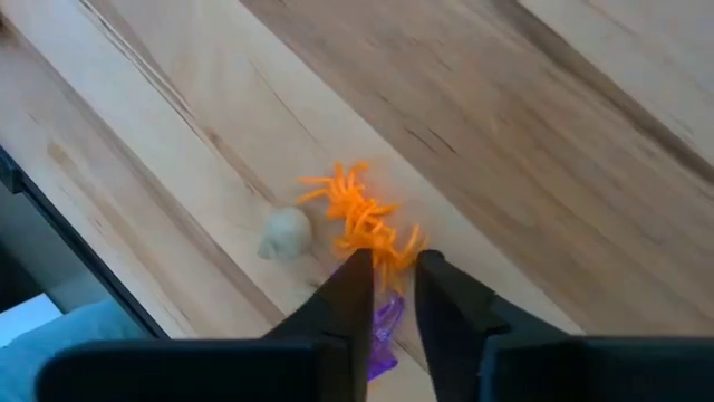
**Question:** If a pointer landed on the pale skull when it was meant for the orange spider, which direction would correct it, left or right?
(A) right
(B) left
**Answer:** A

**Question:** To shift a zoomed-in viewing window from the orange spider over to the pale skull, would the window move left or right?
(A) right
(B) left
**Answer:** B

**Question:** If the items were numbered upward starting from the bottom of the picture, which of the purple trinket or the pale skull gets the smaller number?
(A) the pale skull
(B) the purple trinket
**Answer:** B

